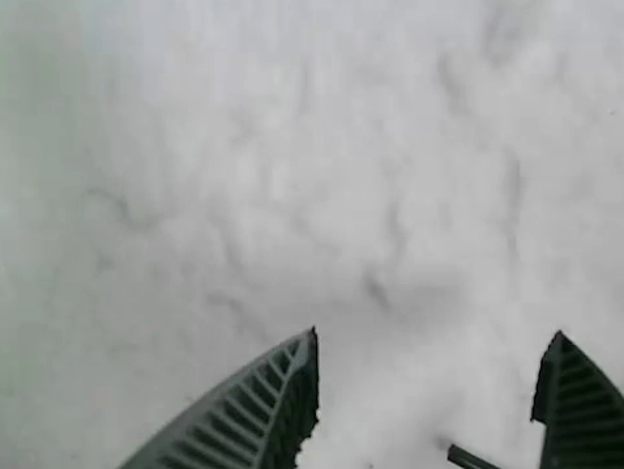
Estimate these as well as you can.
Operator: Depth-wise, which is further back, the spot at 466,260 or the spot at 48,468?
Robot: The spot at 48,468.
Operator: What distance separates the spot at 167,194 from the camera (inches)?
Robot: 5.8 inches.
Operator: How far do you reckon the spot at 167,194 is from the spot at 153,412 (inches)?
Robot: 2.1 inches.
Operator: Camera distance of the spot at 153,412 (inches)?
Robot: 5.9 inches.
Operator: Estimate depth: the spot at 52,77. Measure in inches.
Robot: 6.0 inches.
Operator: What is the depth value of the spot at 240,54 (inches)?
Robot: 5.6 inches.
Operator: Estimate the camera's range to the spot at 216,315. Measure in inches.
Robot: 5.8 inches.
